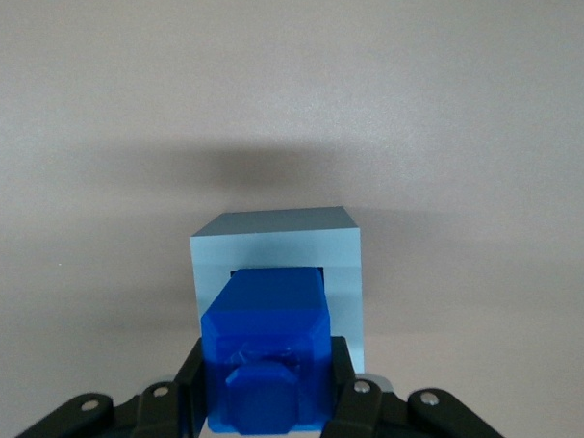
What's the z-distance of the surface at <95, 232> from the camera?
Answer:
27.7 cm from the camera.
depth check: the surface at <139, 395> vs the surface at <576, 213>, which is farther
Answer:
The surface at <576, 213> lies farther out.
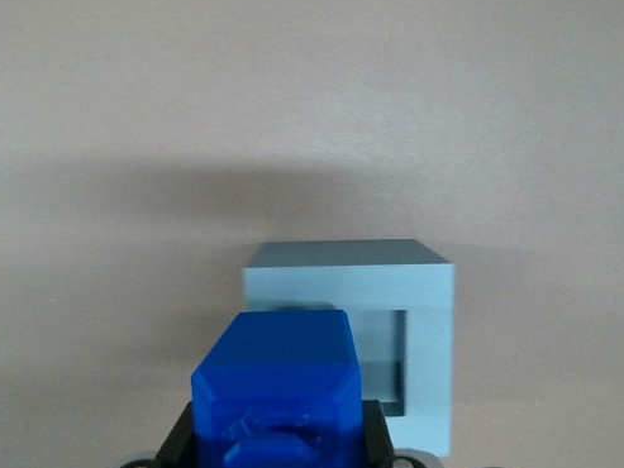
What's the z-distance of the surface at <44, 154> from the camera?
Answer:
28.0 cm from the camera.
